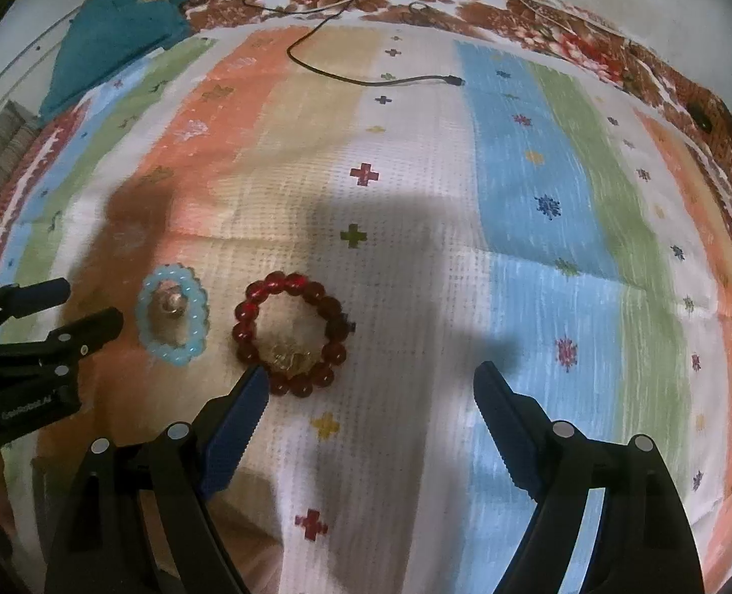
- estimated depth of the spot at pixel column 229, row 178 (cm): 21.0
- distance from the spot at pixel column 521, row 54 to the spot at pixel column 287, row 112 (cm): 38.5
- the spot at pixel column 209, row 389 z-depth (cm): 15.5
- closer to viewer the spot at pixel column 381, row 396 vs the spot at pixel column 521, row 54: spot at pixel column 381, row 396
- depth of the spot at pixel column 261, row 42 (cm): 30.9
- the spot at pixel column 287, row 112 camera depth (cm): 24.2
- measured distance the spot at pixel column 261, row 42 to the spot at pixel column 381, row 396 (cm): 46.7
